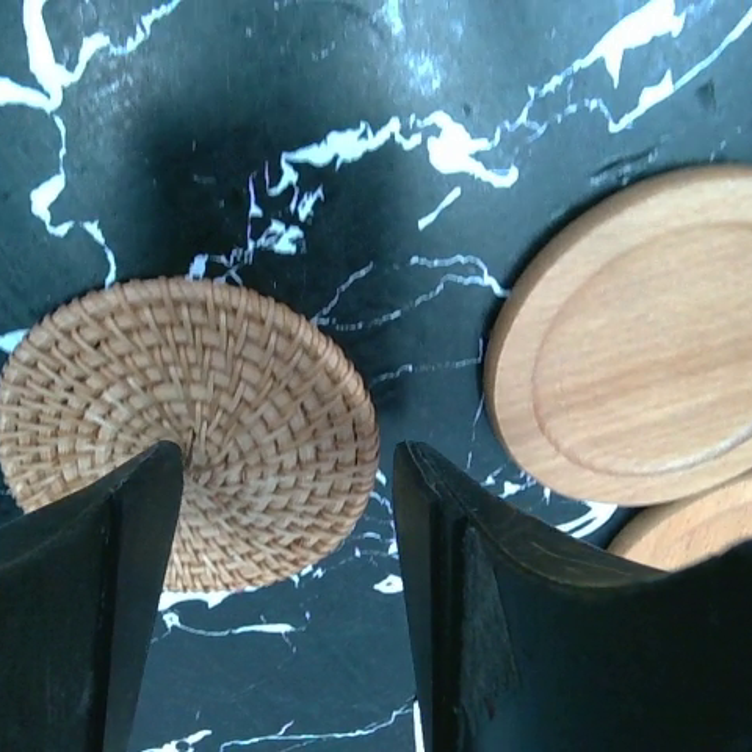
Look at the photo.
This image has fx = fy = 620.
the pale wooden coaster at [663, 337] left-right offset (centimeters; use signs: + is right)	9
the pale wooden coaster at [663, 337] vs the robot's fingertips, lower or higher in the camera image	higher
